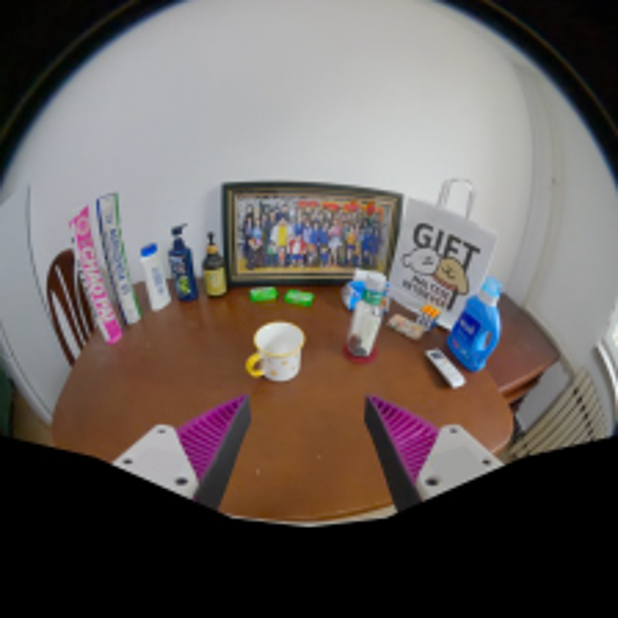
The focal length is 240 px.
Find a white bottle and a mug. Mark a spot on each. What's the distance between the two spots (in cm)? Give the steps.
White bottle: pixel (150, 257), depth: about 55.8 cm
Mug: pixel (280, 343), depth: about 52.3 cm
Gap across the image: about 44.1 cm
Depth gap = 55.8 - 52.3 = 3.5 cm
Total distance = sqrt(gap across the image^2 + depth gap^2) = sqrt(44.1^2 + 3.5^2) = 44.2 cm
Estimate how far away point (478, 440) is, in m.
0.356
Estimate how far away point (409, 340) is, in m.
0.621
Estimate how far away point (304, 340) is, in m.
0.594
